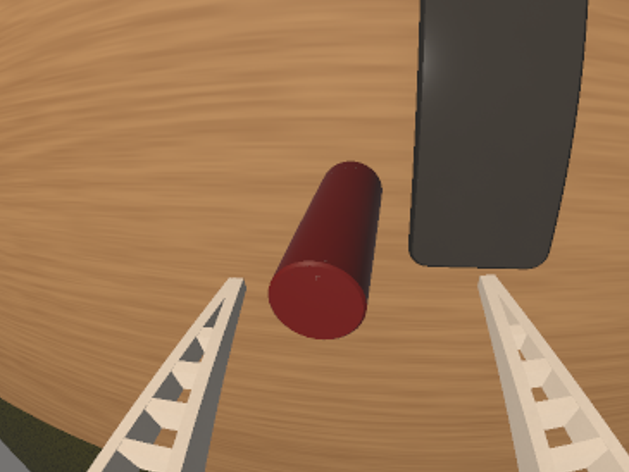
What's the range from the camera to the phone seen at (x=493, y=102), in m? 0.141 meters.
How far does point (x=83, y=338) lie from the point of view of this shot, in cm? 29.6 centimeters.
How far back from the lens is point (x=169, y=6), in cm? 15.6 centimeters.
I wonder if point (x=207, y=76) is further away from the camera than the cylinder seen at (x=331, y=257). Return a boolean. True
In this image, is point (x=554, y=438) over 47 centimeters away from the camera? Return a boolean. False
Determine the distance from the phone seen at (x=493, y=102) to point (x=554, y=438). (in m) 0.274 meters.
